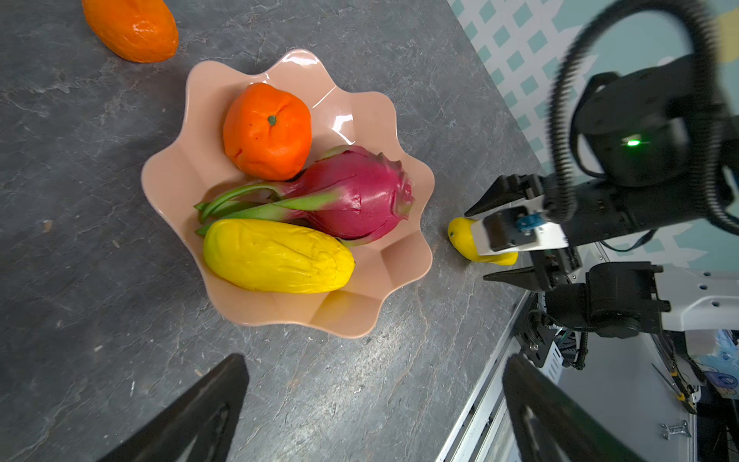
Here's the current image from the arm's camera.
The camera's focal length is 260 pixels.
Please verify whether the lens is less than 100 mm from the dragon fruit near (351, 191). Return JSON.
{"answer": false}
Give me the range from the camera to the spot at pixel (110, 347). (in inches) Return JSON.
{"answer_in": 7.3}
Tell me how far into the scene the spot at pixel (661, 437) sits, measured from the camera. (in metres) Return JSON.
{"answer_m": 0.518}
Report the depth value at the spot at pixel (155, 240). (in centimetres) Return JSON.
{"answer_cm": 21.3}
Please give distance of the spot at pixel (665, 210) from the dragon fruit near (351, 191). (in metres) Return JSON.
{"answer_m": 0.253}
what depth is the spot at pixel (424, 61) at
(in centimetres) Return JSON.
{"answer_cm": 47.3}
